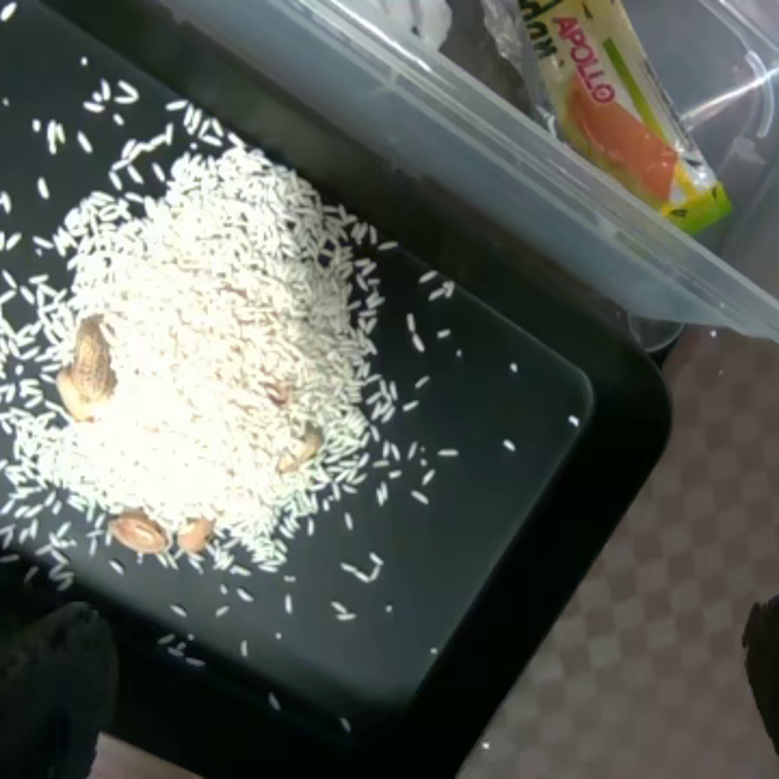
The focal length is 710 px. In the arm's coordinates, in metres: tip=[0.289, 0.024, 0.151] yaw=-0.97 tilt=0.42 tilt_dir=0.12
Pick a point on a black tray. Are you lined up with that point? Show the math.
Black tray: at (490, 552)
Spot straight below the gripper: (330, 447)
Offset right in the image ≈ 0.060 m
Offset up in the image ≈ -0.041 m
Image right, in the arm's axes = (cos(yaw), sin(yaw)) = (cos(-0.97), sin(-0.97)) = (0.565, -0.825)
Image up, in the arm's axes = (-sin(yaw), cos(yaw)) = (0.825, 0.565)
Move = offset right * image right + offset up * image up = 0.060 * (0.565, -0.825) + (-0.041) * (0.825, 0.565) = (0.000, -0.073) m
Goal = tip + move = (0.289, 0.024) + (0.000, -0.073) = (0.289, -0.049) m
Distance to move = sqrt(0.000^2 + (-0.073)^2) = 0.073 m
Lined up (within 0.02 m)? 0.073 >= 0.02, so no
